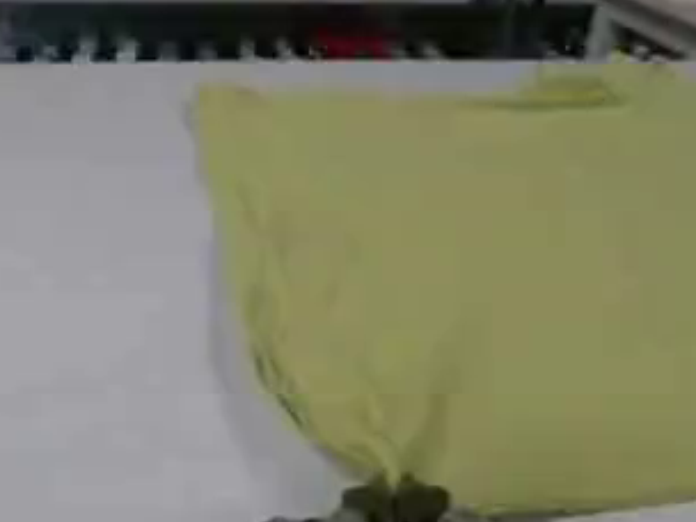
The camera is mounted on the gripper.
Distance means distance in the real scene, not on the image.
**Question:** How much distance lies between the spot at pixel (230, 218) and the spot at pixel (573, 124), point to point?
**Answer:** 29.3 cm

**Question:** Find the lime yellow-green T-shirt and give the pixel. If something is missing from the image, reply "can't see it".
**Answer:** (644, 271)

**Question:** I want to know how far the spot at pixel (78, 408) is from the camera.
**Answer:** 27.4 cm

